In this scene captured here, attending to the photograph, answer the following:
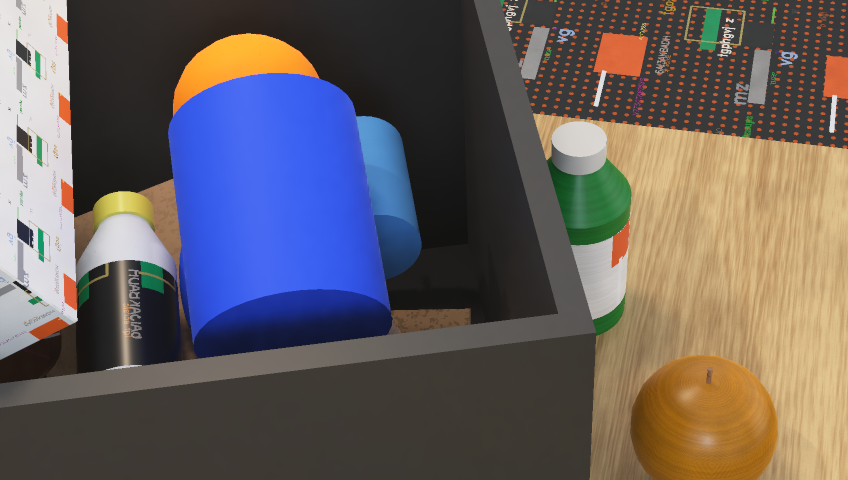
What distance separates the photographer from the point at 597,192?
3.000 feet

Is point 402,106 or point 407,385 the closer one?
point 407,385

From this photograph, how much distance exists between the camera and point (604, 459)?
911 millimetres

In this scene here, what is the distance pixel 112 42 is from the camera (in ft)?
2.94

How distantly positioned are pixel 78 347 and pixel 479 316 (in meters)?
0.29

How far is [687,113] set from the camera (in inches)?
96.80

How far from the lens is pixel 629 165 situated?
1.09 meters

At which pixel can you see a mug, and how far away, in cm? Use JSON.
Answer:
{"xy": [275, 217], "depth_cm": 71.5}

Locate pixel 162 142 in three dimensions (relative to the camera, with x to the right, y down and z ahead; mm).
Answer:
(-148, -55, 948)

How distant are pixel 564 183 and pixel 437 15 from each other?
0.377ft

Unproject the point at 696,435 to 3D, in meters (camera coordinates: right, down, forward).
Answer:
(0.137, 0.098, 0.843)

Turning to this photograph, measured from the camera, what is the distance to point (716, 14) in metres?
2.63

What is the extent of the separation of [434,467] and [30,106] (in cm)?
23.7

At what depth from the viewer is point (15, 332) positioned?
692 millimetres

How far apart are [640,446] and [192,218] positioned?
27.5 cm

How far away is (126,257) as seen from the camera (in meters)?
0.79

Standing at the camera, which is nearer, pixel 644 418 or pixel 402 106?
pixel 644 418

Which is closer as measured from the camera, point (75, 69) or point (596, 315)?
point (75, 69)
